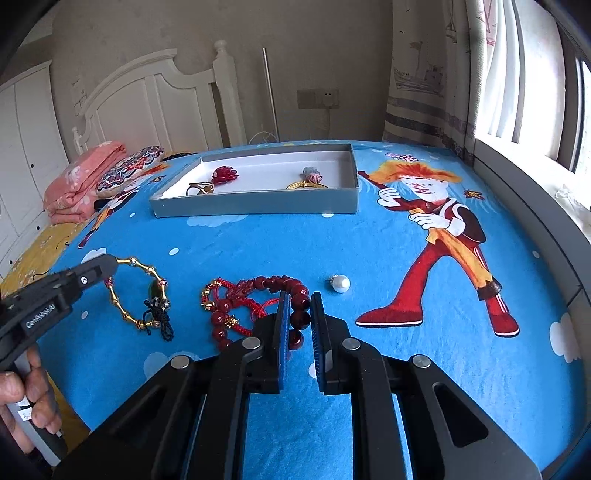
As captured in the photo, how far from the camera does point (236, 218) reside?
0.894 feet

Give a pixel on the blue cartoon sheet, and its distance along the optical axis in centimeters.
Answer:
[369,240], 21.8 centimeters

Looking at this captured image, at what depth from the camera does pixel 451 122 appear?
405 mm

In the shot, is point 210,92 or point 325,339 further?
point 210,92

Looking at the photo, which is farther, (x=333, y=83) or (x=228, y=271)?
(x=333, y=83)

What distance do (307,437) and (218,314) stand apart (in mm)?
112

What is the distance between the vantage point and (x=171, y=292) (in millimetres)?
193

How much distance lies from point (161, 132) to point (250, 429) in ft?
4.400

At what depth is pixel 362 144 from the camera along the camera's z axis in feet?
1.459

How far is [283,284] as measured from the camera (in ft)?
0.525

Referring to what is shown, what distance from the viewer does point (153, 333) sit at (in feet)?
0.524

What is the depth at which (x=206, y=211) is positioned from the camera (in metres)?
0.282

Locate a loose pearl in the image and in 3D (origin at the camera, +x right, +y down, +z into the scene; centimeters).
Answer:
(341, 283), at (3.4, 3.0, 17.1)

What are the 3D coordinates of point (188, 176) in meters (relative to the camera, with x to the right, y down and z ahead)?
(-0.202, -0.125, 0.375)

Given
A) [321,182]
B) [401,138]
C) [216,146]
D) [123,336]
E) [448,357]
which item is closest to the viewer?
[448,357]

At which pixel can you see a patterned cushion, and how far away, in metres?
[129,170], 0.704 metres

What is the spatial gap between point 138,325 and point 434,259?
28.2 cm

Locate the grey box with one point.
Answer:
[259,205]

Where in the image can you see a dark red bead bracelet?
(299, 299)

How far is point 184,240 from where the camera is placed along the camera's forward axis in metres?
0.254

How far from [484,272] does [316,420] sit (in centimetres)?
19.7

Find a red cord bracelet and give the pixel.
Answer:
(229,299)

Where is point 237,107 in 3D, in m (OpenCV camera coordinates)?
(-0.268, -0.613, 0.867)
